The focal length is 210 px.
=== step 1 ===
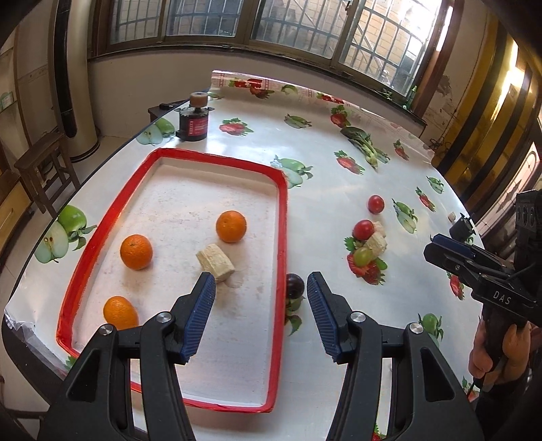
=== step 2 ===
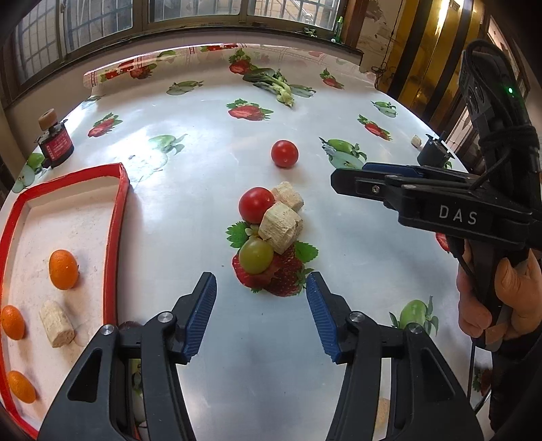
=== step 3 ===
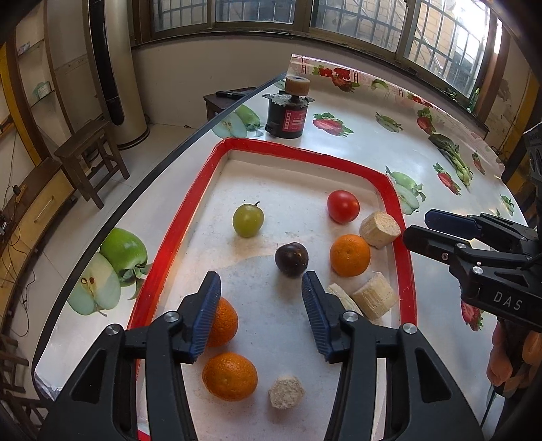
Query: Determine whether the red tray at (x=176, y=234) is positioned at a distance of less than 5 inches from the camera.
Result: No.
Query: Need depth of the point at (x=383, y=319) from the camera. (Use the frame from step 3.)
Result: About 5.8 inches.
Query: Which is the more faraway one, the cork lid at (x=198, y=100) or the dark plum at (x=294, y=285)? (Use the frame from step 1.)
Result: The cork lid.
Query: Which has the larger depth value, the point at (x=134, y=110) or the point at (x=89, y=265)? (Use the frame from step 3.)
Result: The point at (x=134, y=110).
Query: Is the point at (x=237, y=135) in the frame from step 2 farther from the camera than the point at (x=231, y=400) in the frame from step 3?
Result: Yes.
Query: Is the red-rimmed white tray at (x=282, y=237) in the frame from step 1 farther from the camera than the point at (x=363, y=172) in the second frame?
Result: Yes.
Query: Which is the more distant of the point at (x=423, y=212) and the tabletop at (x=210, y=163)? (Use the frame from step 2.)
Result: The tabletop at (x=210, y=163).
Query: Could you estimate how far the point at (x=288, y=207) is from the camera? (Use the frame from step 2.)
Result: About 6.7 inches.
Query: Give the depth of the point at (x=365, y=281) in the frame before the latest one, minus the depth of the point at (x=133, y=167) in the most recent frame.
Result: -46.6 inches.
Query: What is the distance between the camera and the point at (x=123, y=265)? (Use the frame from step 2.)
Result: About 5.9 inches.
